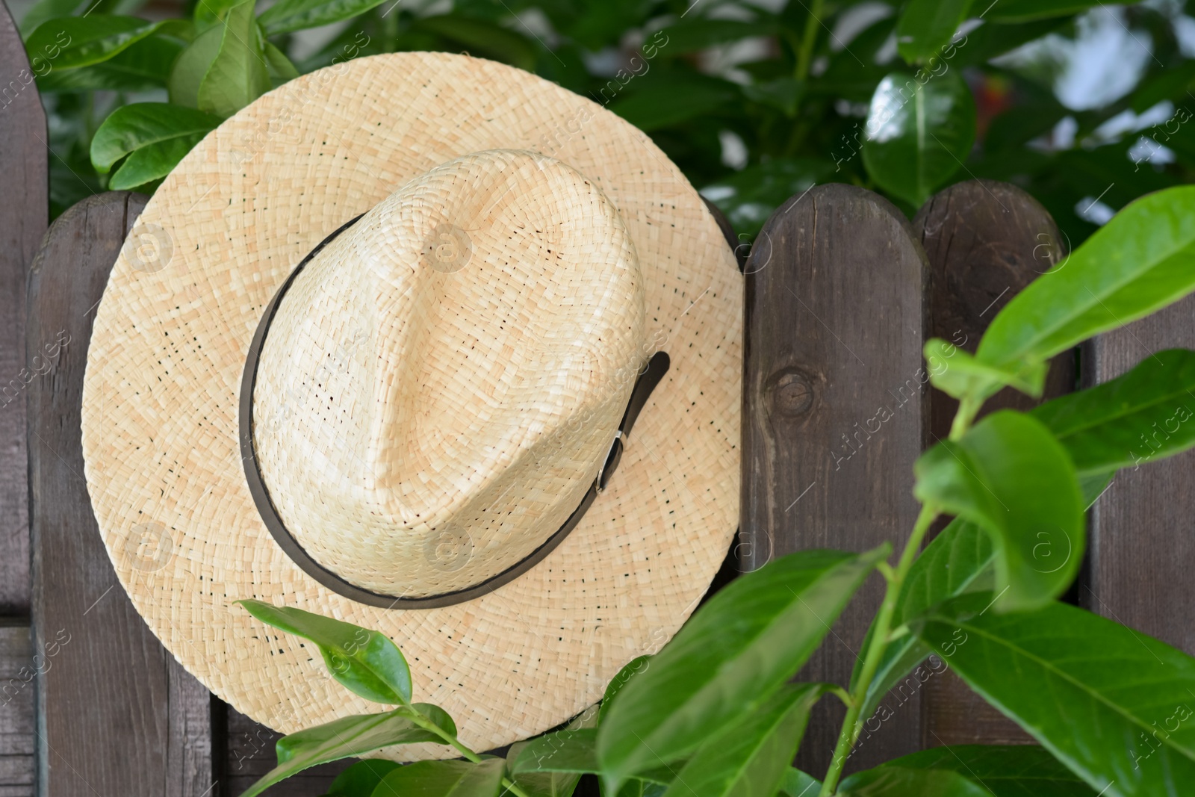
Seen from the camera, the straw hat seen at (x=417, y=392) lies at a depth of 671 millimetres.
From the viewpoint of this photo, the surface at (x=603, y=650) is 737 millimetres away.
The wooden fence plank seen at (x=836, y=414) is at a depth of 730 millimetres.
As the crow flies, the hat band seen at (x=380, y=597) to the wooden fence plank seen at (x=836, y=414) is 266 millimetres.
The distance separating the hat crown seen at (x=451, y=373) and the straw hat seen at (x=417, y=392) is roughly 20 millimetres.
